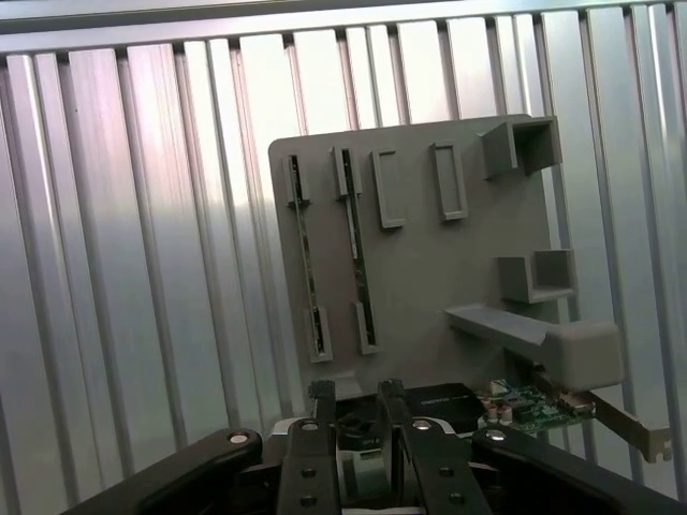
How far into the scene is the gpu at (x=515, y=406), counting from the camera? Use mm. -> 264 mm
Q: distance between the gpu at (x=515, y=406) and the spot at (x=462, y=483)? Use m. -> 0.208 m
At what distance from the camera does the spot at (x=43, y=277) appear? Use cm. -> 29.5 cm
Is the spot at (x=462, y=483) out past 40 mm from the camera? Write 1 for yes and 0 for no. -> 1
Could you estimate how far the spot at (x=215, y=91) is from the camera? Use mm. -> 308 mm
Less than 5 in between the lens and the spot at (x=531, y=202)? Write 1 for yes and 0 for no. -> 0
